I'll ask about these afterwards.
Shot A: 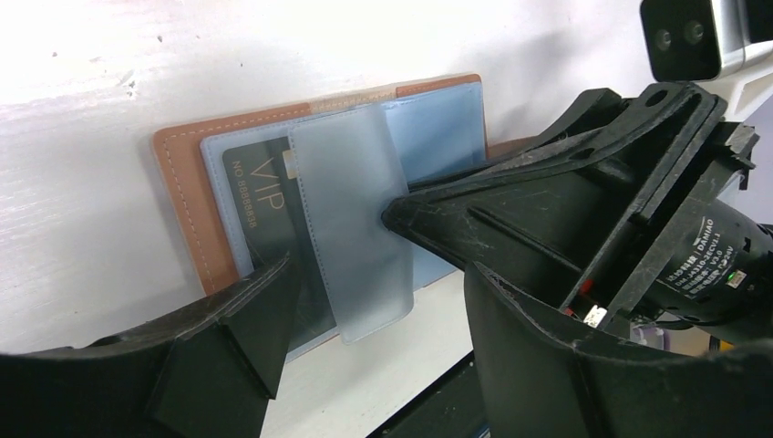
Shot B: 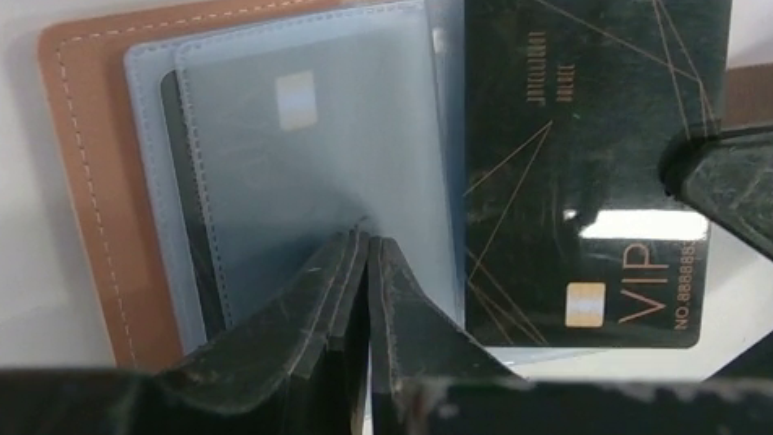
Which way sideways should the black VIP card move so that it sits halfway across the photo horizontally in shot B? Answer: Left
